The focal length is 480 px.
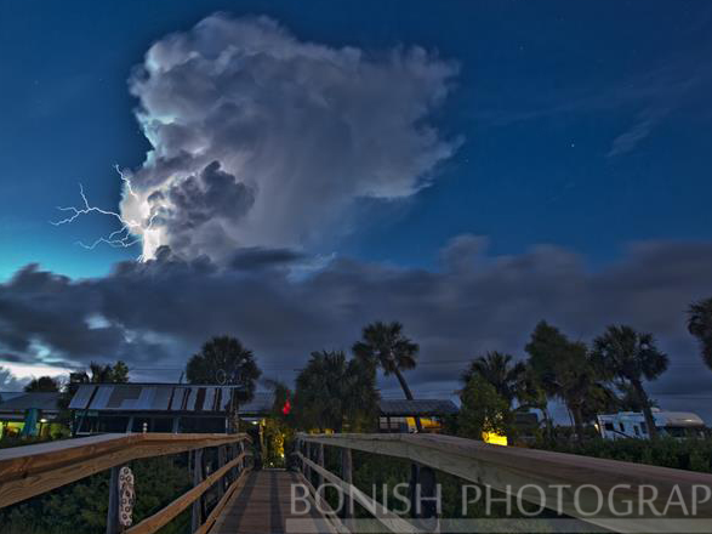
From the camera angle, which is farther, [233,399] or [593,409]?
[593,409]

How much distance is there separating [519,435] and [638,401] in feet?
64.2

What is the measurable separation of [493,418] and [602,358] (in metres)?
24.6

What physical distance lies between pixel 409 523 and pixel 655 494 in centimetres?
178

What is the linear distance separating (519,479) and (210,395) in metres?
27.2

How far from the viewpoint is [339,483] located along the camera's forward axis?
5.21 metres

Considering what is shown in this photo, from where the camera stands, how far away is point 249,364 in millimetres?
45484

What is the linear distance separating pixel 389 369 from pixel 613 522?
139ft

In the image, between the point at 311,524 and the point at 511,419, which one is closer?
the point at 311,524

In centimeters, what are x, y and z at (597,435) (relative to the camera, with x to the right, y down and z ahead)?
(1970, 1397, 4119)

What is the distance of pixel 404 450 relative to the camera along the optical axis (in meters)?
2.88

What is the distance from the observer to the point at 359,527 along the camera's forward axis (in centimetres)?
531

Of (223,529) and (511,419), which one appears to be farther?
(511,419)

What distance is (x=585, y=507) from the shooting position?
1264 millimetres

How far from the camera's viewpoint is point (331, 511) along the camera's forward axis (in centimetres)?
642

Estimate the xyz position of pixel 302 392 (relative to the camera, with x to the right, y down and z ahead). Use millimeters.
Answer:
(-3260, 7537, 28098)

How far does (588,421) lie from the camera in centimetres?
4561

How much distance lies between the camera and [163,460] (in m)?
13.4

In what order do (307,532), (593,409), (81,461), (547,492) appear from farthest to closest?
1. (593,409)
2. (307,532)
3. (81,461)
4. (547,492)

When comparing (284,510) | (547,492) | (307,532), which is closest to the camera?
(547,492)

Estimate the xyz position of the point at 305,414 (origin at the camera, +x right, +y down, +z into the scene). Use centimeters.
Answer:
(-302, 858, 2727)

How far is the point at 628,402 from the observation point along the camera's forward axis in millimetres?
43384

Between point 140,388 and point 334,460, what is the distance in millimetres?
17659
